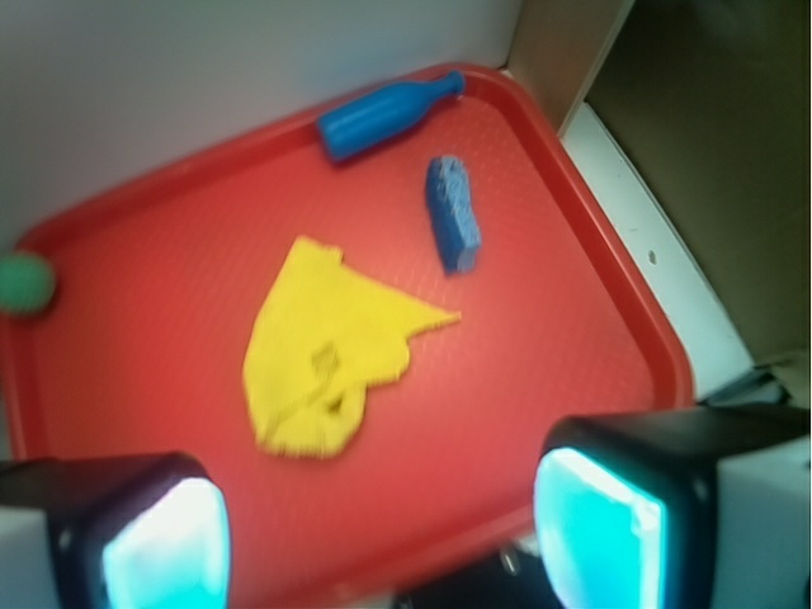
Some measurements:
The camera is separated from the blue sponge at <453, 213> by 257mm.
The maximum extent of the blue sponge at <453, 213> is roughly 77mm.
